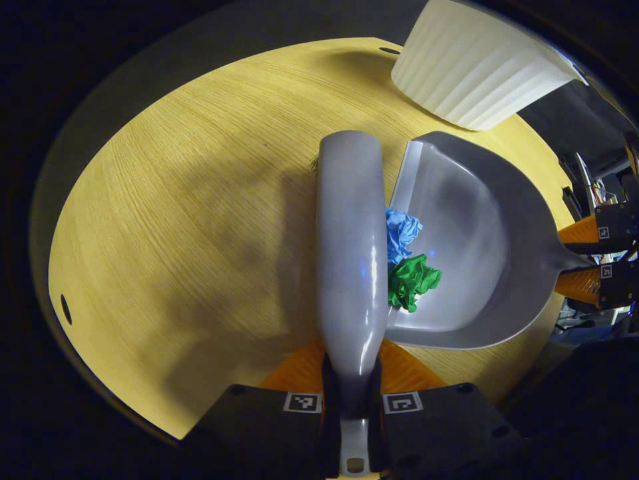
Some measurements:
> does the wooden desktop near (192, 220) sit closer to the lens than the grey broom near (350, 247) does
no
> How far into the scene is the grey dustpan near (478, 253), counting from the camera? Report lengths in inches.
6.3 inches
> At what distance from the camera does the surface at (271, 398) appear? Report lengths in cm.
6.3 centimeters
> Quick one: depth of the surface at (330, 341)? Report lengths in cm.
9.3 centimeters
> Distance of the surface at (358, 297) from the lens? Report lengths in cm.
9.3 centimeters
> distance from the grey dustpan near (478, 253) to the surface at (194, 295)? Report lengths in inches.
10.2 inches
